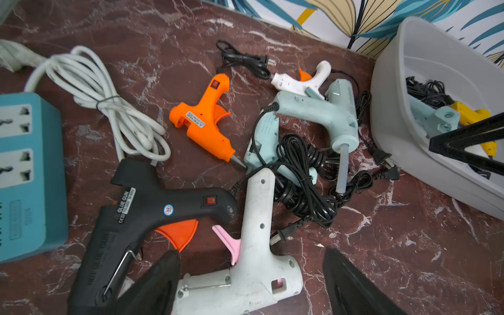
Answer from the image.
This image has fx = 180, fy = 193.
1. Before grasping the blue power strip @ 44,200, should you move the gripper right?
no
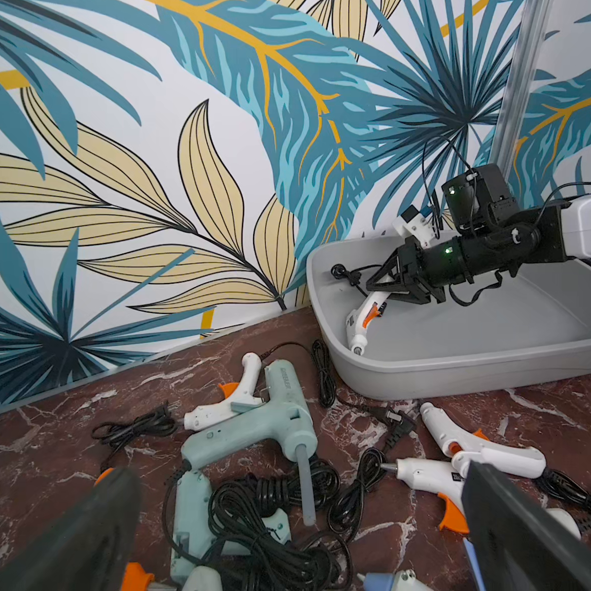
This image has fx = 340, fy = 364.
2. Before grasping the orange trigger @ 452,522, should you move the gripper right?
yes
